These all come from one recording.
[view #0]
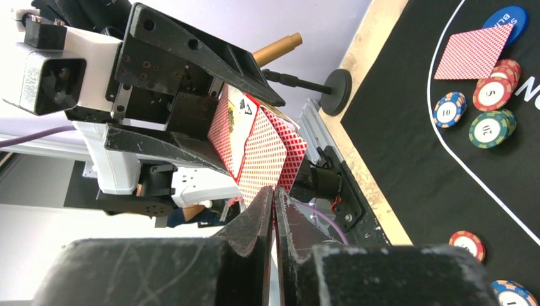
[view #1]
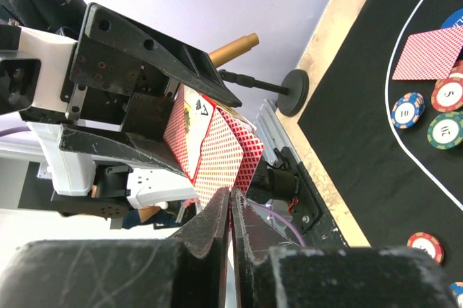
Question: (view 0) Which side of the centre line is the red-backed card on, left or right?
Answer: right

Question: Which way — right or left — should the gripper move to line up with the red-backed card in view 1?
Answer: right

